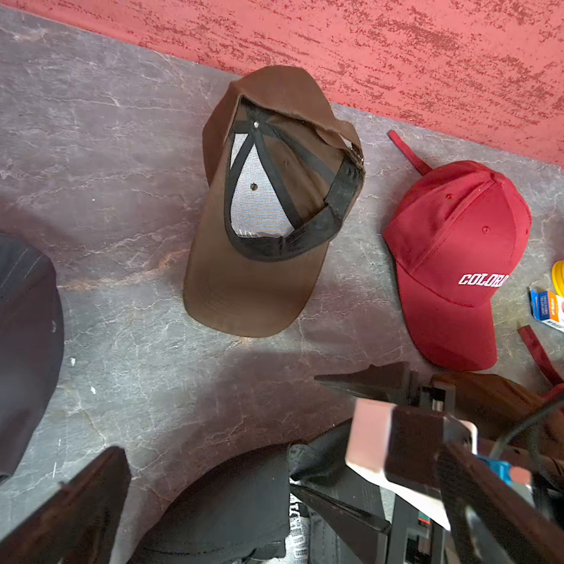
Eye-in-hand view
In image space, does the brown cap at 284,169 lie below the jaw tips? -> No.
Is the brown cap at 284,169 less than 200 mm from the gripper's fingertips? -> No.
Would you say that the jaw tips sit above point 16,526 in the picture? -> Yes.
